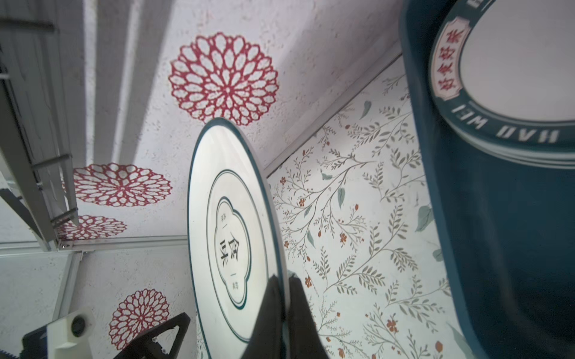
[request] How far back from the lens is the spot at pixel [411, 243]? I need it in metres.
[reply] 0.245 m
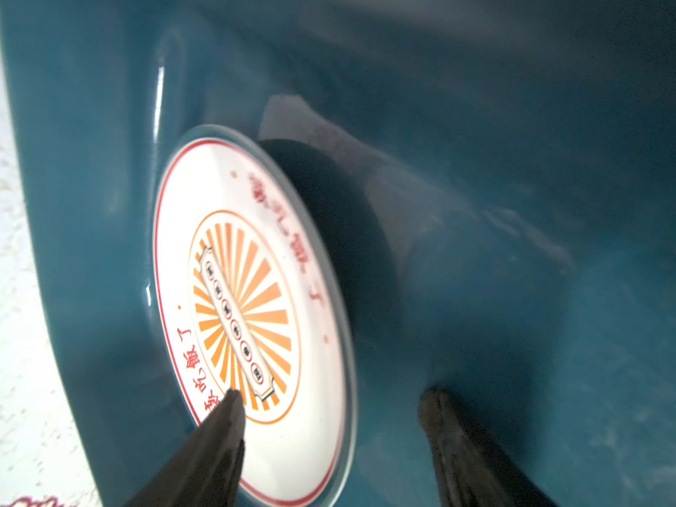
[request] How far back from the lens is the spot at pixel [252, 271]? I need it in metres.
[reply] 0.132 m
